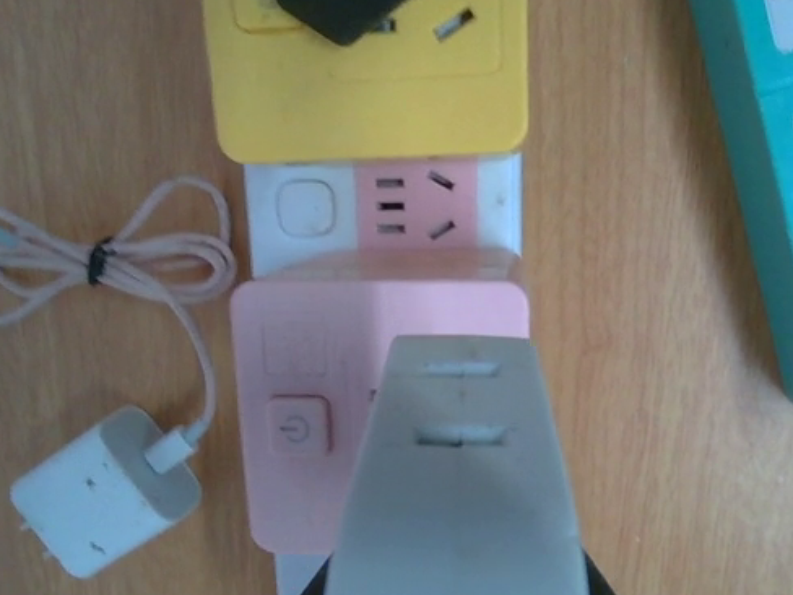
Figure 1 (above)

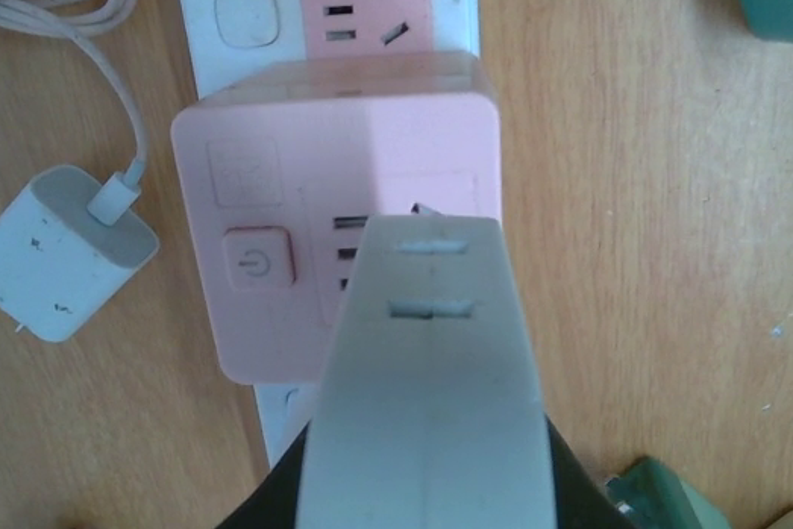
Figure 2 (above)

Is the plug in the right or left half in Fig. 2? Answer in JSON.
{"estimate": "left"}
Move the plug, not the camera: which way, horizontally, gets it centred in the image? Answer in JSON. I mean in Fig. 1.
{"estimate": "right"}
